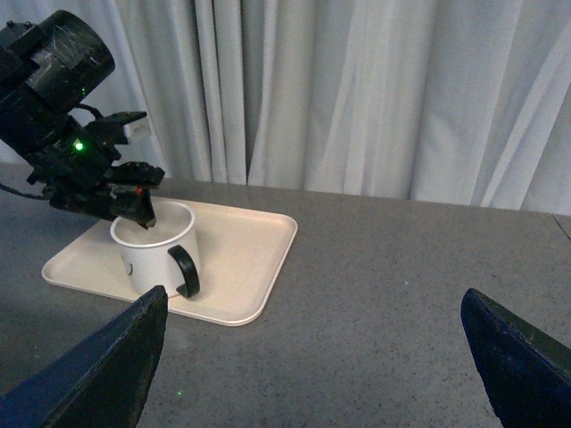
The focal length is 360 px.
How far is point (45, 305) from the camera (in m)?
0.42
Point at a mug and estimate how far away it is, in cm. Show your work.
Pixel: (159, 254)
Edge pixels: (121, 255), (197, 246)
Span in pixels = sqrt((197 - 121)**2 + (255 - 246)**2) = 77 px
True span ~ 8.4 cm
Depth = focal length * true span / span in pixels = 360 * 8.4 / 77 = 39.3 cm
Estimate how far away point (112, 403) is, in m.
0.07
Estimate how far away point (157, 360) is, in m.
0.09
